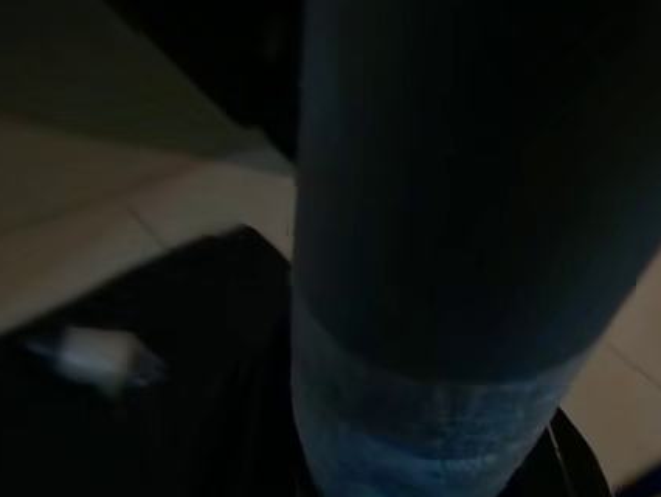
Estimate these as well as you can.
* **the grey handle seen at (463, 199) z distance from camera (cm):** 4.4
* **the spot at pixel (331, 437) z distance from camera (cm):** 6.0
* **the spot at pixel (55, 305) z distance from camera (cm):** 91.2
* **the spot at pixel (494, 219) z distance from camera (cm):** 4.5
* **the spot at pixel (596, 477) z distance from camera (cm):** 7.0
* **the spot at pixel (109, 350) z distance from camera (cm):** 83.0
